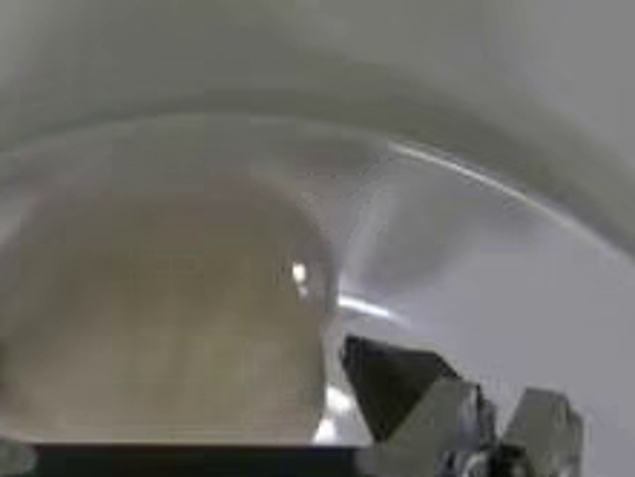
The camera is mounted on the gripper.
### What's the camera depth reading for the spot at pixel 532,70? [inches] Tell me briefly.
That's 10.6 in.

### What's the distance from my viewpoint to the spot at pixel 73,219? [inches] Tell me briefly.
It's roughly 8.8 in from the lens.

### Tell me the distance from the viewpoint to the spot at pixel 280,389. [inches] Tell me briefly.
Roughly 9.7 in from the viewpoint.

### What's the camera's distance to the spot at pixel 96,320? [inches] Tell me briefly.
Depth: 9.0 in.

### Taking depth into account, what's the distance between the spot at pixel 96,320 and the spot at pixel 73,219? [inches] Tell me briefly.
1.0 in

